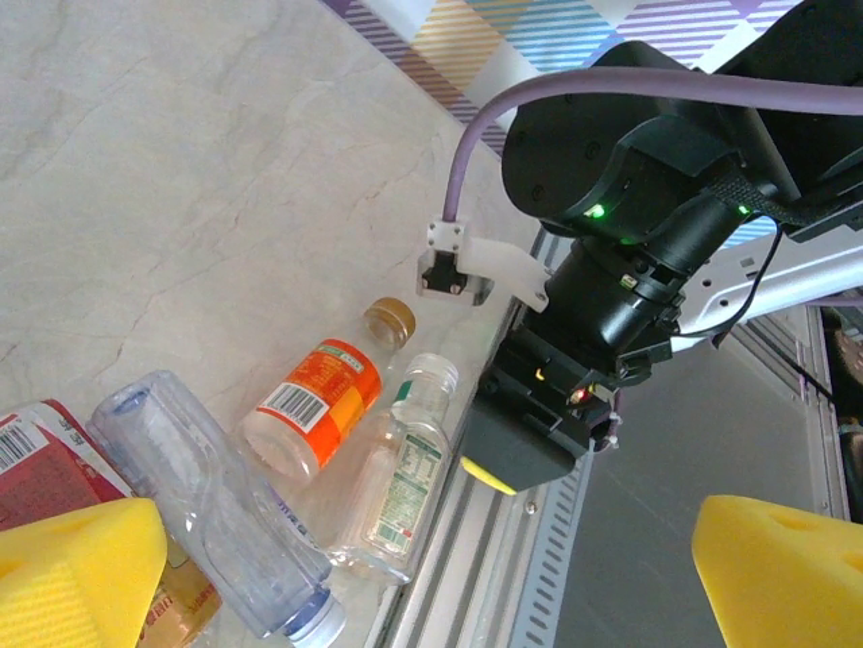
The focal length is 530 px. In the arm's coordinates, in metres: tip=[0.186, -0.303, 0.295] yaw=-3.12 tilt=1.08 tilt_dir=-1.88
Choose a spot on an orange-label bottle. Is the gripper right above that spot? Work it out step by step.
Orange-label bottle: pixel (313, 407)
Where the gripper would land: (197, 596)
Gap right in the picture ≈ 0.046 m
Gap up in the picture ≈ 0.105 m
Picture right, in the arm's axes = (cos(yaw), sin(yaw)) = (cos(-3.12), sin(-3.12)) = (-1.000, -0.022)
Picture up, in the arm's axes = (-sin(yaw), cos(yaw)) = (0.022, -1.000)
Move = gap right × picture right + gap up × picture up = 0.046 × (-1.000, -0.022) + 0.105 × (0.022, -1.000) = (-0.044, -0.106) m
Target = tip + move = (0.186, -0.303) + (-0.044, -0.106) = (0.142, -0.409) m
Length of the move = √((-0.044)² + (-0.106)²) = 0.115 m
Lined up (within 0.02 m)? 0.115 ≥ 0.02, so no
